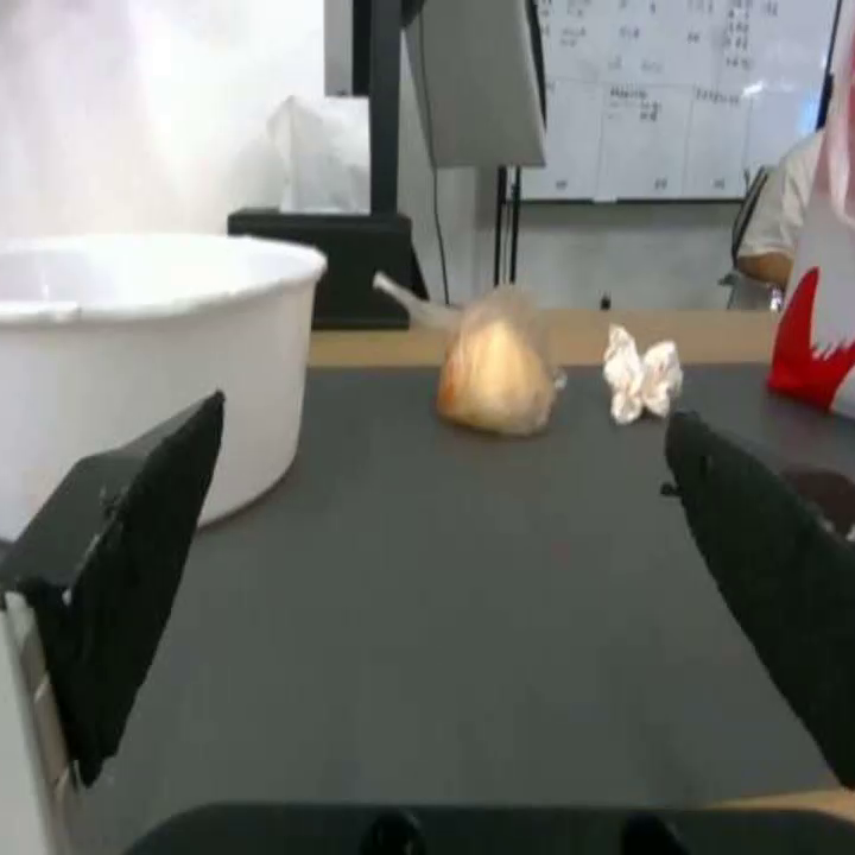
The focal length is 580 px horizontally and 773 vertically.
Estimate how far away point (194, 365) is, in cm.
24.5
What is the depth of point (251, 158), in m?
0.71
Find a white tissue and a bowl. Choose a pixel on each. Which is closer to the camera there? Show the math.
White tissue: pixel (646, 381), depth ~ 42.8 cm
Bowl: pixel (52, 348), depth ~ 21.8 cm
Comparison: 21.8 < 42.8
Closer to the camera: bowl
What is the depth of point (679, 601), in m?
0.25
